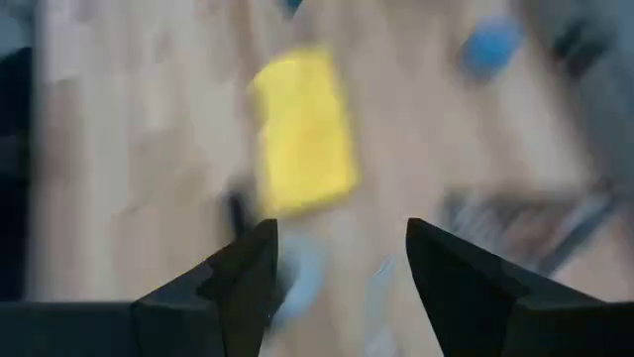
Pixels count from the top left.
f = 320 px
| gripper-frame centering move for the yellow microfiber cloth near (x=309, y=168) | Left: 2.0 cm, down: 7.1 cm |
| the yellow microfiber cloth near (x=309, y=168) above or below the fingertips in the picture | Above |
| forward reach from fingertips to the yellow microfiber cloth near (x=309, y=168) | 28.4 cm |
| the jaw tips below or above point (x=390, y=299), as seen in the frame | Above |
